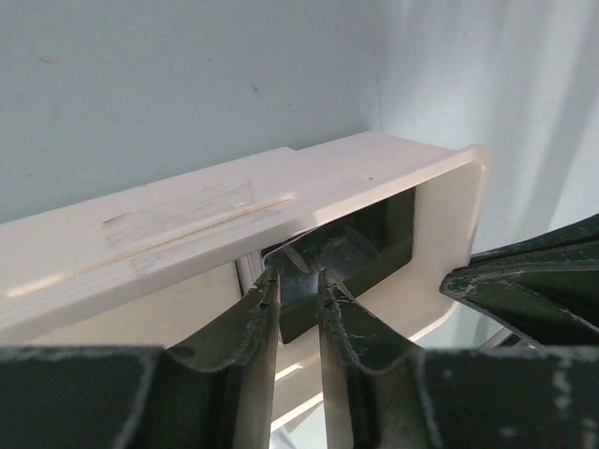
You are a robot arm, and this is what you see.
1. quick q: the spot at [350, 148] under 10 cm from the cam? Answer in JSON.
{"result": false}
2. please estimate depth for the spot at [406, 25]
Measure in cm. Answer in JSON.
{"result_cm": 19.5}
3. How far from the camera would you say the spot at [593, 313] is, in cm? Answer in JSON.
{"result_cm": 17.6}
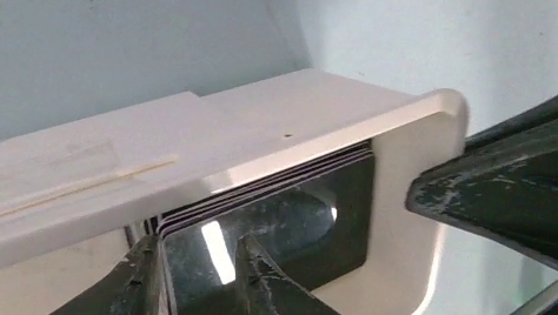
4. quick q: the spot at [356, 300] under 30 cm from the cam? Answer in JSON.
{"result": true}
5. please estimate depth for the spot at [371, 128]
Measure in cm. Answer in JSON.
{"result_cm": 14.5}
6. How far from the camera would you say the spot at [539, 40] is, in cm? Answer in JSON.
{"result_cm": 28.2}
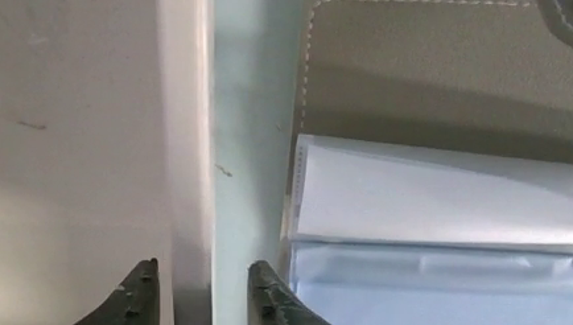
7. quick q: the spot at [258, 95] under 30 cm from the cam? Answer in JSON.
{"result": true}
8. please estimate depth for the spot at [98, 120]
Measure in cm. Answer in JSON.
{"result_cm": 16.0}
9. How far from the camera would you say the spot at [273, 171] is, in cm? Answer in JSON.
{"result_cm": 17.3}
